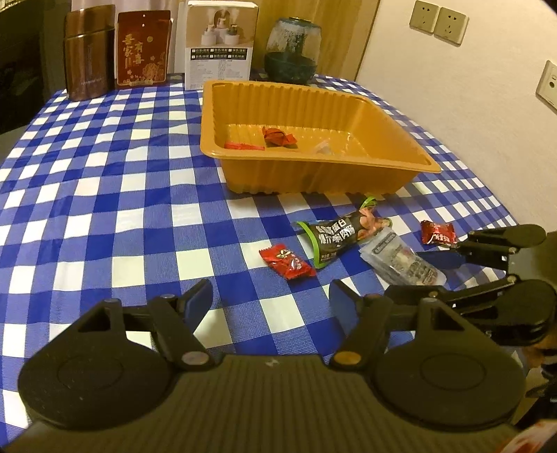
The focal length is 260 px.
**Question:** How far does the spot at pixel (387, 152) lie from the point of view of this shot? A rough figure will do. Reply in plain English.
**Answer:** 341 mm or so.

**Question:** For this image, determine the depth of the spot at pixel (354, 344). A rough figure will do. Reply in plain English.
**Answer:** Looks like 65 mm.

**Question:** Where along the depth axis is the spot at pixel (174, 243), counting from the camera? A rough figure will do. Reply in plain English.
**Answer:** Roughly 208 mm.

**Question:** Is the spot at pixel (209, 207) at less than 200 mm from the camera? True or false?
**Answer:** false

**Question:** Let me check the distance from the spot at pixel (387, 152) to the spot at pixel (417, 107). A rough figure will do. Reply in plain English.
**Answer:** Somewhere around 355 mm.

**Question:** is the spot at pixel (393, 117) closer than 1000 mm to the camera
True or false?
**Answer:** true

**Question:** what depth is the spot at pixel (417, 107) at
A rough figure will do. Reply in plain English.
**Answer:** 551 mm, roughly.

